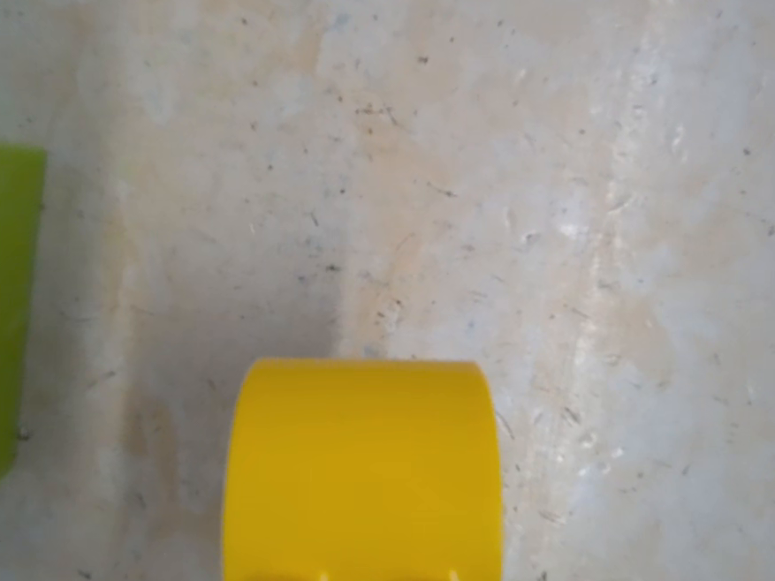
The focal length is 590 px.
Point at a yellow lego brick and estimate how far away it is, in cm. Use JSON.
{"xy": [364, 501], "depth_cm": 6.4}
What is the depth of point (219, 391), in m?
0.120
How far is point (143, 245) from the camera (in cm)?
11.5
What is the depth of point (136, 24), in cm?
10.9
